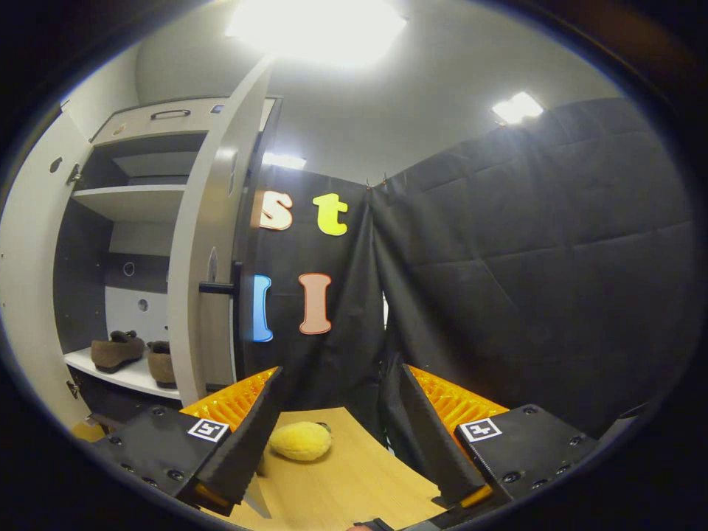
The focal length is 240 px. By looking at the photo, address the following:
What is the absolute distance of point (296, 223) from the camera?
1.042 m

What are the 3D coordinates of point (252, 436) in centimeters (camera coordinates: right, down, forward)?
(-4.2, 8.3, 6.8)

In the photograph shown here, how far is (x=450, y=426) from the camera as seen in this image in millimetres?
71

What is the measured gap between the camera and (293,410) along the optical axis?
88.8 cm

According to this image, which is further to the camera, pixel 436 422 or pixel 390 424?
pixel 390 424

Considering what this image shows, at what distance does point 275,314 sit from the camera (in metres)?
0.908

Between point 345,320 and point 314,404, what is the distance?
50.1 cm

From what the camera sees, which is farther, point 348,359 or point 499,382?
point 348,359

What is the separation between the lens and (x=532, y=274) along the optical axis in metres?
0.519

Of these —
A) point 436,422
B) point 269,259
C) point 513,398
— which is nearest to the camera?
point 436,422

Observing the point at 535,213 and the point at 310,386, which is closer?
the point at 535,213

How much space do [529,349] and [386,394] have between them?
0.703 m

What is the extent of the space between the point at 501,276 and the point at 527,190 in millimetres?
318

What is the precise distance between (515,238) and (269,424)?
738 millimetres

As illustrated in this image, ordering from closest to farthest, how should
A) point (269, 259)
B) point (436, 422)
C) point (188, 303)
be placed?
point (436, 422) → point (188, 303) → point (269, 259)

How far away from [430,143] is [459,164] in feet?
2.174

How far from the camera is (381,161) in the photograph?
1299 millimetres

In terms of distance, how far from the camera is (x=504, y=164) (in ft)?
2.009

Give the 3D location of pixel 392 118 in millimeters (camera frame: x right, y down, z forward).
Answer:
(259, -1071, 1224)

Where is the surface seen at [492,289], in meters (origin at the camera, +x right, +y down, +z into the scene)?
(0.423, 0.080, 0.628)

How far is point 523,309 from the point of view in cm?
52.9

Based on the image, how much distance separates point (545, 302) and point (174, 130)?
1.030 meters

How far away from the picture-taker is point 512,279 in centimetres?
57.2
